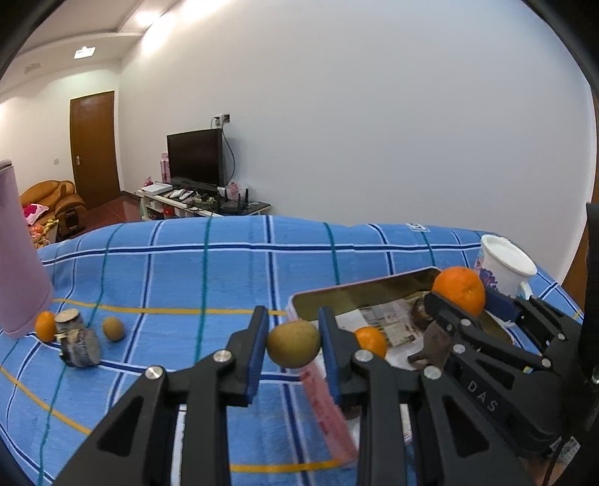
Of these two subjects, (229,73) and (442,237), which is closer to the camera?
(442,237)

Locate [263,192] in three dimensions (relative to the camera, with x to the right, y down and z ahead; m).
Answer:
(-0.209, -0.450, 1.572)

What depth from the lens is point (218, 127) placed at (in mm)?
1510

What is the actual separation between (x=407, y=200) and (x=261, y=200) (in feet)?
3.253

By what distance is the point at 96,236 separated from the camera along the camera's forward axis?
0.837 feet

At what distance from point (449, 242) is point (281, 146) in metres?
1.284

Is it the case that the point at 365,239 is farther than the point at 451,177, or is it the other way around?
the point at 451,177

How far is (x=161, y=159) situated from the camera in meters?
2.187

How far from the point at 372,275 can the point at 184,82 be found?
2386 millimetres

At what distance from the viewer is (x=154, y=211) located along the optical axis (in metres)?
1.970

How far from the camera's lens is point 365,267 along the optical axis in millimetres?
279

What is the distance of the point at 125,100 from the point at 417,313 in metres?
4.360

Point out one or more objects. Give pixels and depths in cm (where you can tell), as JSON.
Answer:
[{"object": "small orange", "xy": [371, 341], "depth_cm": 17.4}, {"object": "metal tin", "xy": [337, 295], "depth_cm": 22.1}, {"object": "small yellow-brown fruit", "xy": [294, 343], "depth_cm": 9.9}, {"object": "brown fruit", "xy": [113, 329], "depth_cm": 17.4}, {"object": "blue checked cloth", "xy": [210, 269], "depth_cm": 25.7}, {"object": "tall lilac cup", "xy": [19, 262]}]

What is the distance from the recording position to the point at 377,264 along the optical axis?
28.2cm

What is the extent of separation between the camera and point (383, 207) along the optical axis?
116.3 centimetres

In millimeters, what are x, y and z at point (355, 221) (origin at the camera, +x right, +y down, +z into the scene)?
(363, -198, 1293)

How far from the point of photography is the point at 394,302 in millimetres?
261

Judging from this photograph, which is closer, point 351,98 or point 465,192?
point 465,192
